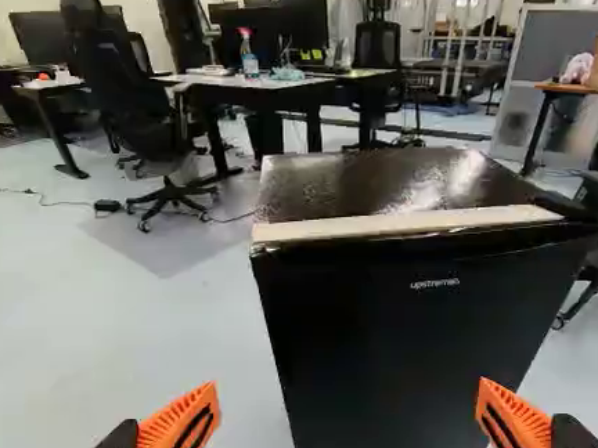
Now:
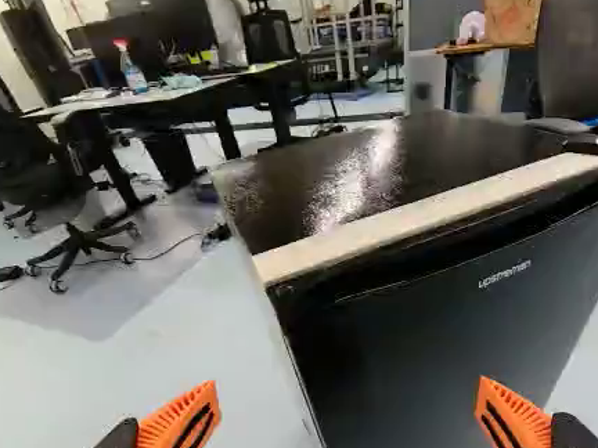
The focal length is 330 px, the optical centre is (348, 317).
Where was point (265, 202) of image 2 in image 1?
[282, 190]
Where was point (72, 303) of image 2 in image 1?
[152, 243]
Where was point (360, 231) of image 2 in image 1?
[334, 224]
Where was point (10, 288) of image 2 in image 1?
[107, 218]
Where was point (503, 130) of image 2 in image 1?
[499, 175]
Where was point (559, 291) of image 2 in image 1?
[497, 314]
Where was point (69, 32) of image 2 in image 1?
[211, 7]
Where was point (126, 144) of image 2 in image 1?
[233, 118]
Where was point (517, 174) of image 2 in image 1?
[475, 212]
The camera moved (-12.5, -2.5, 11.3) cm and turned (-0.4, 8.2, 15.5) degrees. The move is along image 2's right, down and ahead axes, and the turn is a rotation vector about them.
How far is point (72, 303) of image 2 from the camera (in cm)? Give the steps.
In image 1: (152, 243)
Lens distortion: small
Corrected for the turn = (152, 243) rotated by (0.4, -8.2, -15.5) degrees = (67, 300)
Parallax in x = 67 − 72 = -5 px, too small to triangulate
Depth ≈ 172.3 cm
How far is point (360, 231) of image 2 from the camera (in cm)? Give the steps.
In image 1: (334, 224)
Lens distortion: small
Corrected for the turn = (334, 224) rotated by (0.4, -8.2, -15.5) degrees = (261, 233)
Parallax in x = 261 − 360 = -99 px
Pixels from centre = 261 − 348 = -87 px
Depth = (focal length × move right − pixels from centre × move ahead) ÷ parallax = (330 × (-12.5) − (-87) × 11.3) ÷ (-99) = (-4125 − (-983.1)) ÷ (-99) = -3141.9 ÷ (-99) = 31.7 cm
